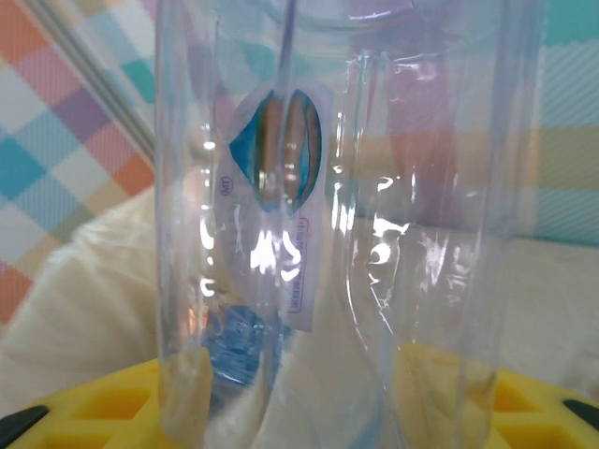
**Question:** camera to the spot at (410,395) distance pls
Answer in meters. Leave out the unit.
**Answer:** 0.085

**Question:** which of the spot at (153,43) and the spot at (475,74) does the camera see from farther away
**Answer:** spot at (153,43)

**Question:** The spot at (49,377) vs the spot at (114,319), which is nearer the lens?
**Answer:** spot at (49,377)

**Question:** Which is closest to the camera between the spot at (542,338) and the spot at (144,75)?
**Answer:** spot at (542,338)

